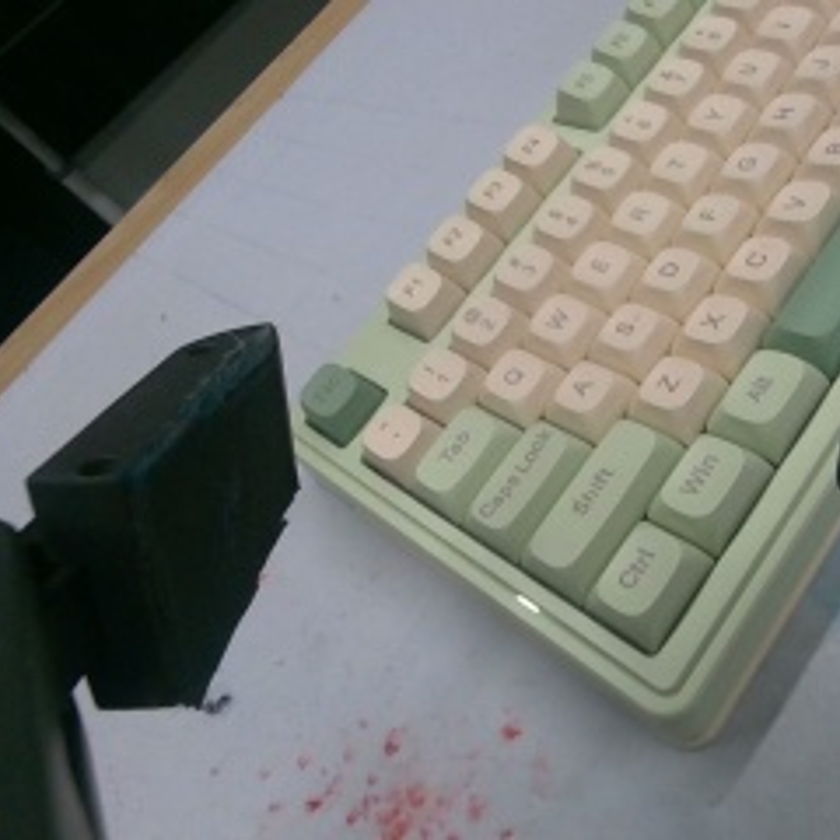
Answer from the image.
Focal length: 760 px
Prompt: If the Ctrl key near x=656, y=575 got shoved toward the green spacebar, would it move to the right from the camera's view? Format: JSON
Response: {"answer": "yes"}

Prompt: To correct an aim that landed on the Ctrl key near x=656, y=575 when the green spacebar was the target, which way in the image should it move, right or left? Format: JSON
Response: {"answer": "right"}

